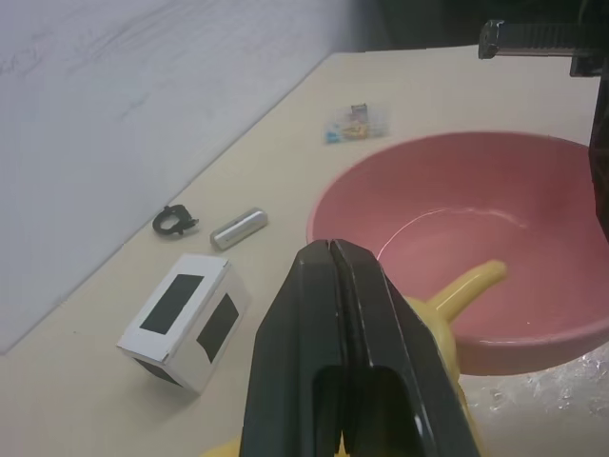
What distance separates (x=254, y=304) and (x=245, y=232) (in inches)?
4.09

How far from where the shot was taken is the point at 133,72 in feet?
1.743

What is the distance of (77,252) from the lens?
503 mm

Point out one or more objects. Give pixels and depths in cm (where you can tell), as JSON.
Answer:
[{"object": "spout", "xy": [467, 286], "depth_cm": 14.0}, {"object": "small metal cylinder", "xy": [238, 229], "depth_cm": 44.8}, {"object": "small packet", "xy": [359, 120], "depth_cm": 59.5}, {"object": "black ring", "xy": [175, 221]}]

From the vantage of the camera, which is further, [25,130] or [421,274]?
[25,130]

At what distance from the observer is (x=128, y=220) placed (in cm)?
55.5

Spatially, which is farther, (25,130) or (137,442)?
(25,130)

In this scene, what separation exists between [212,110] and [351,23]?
43.7 cm

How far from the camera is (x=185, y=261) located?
1.207 ft

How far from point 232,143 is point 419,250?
53.2 cm

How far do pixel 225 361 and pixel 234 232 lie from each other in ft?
0.519

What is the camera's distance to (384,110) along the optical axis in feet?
1.957

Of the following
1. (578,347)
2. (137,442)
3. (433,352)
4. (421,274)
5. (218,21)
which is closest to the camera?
(433,352)

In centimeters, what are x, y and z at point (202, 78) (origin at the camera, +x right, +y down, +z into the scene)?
(-16.9, -25.3, 62.2)

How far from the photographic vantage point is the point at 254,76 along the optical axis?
0.708 metres

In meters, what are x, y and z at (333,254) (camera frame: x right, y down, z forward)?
(0.007, 0.006, 0.084)

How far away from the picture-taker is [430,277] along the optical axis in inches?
8.84

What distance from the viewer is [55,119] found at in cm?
46.4
